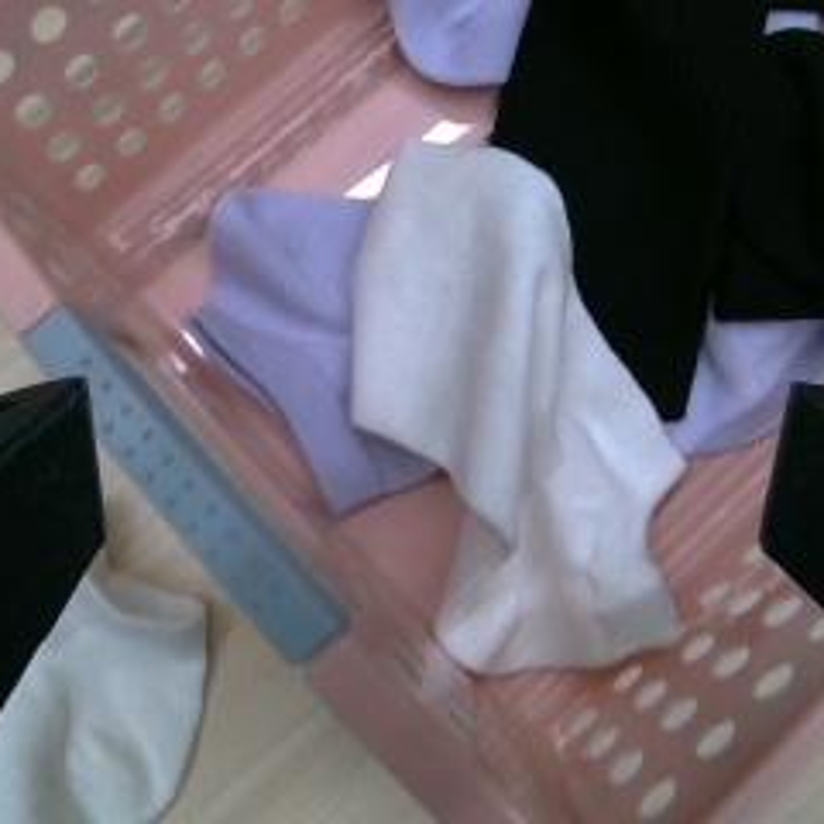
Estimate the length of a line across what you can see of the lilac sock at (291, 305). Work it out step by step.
True size: about 9.4 cm
Endpoints: (263, 192), (341, 508)
Size in the image = sqrt((341 - 263)^2 + (508 - 192)^2) = 325 px
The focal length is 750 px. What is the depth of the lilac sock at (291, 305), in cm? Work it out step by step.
Depth = focal length * true size / size in the image = 750 * 9.4 / 325 = 21.7 cm
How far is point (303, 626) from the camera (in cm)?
12.7
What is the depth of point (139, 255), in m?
0.223
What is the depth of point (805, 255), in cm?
19.1
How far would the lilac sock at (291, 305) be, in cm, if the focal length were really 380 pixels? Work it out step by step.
Depth = focal length * true size / size in the image = 380 * 9.4 / 325 = 11.0 cm
